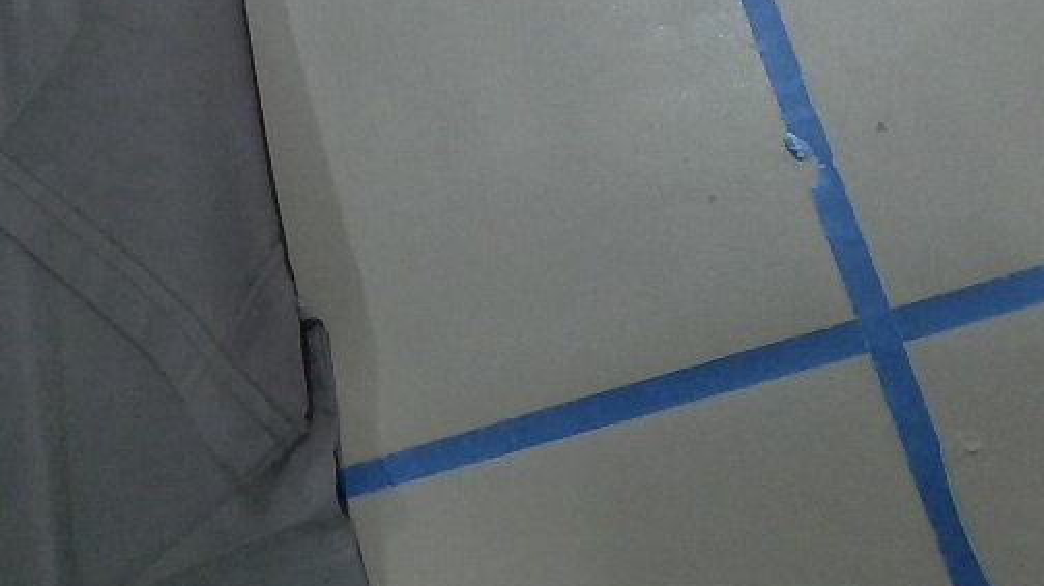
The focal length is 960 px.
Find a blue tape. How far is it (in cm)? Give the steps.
Location: (775, 361)
Edges: (343, 482), (860, 337)
Size in the image = sqrt((860 - 343)**2 + (482 - 337)**2) = 537 px
Physical size ~ 16.2 cm
Depth = focal length * physical size / size in the image = 960 * 16.2 / 537 = 29.0 cm
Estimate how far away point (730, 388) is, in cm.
28.0
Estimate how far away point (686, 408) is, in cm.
28.2
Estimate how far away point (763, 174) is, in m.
0.294
